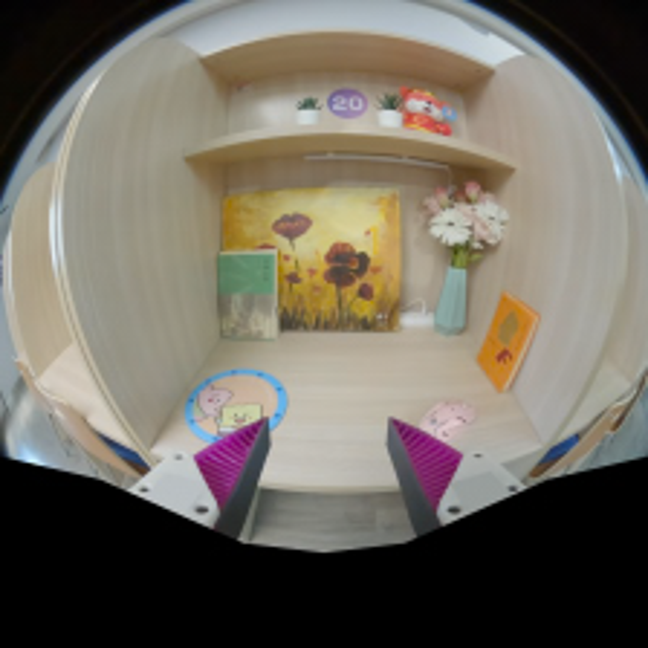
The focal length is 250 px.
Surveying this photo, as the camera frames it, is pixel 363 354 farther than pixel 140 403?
Yes

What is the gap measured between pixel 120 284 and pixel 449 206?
0.732 meters

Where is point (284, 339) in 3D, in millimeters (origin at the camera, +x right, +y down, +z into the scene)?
(-108, 46, 686)

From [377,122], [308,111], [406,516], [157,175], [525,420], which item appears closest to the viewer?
[157,175]

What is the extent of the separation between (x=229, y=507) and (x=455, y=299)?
26.53 inches

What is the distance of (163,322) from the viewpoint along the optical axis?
0.423m

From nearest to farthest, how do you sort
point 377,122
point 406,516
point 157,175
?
point 157,175 → point 377,122 → point 406,516

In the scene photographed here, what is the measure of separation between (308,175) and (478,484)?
0.742m

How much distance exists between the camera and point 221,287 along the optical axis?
0.656m

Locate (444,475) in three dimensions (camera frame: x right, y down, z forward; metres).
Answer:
(0.050, 0.064, 0.083)

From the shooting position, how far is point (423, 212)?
62.1 centimetres

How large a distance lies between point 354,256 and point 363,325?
191 millimetres

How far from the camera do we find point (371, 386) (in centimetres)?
51.0

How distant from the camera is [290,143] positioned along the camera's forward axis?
1.458 ft

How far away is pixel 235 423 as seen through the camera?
417mm

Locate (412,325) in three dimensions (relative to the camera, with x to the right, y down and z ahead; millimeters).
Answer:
(264, 7, 732)

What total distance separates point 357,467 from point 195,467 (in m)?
0.317

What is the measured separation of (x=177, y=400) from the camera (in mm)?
460

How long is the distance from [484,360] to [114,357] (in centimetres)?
74.8

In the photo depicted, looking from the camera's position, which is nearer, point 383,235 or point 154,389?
point 154,389

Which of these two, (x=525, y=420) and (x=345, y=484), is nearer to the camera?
(x=345, y=484)

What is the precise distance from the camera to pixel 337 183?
0.631 m

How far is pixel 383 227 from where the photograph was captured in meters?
0.620
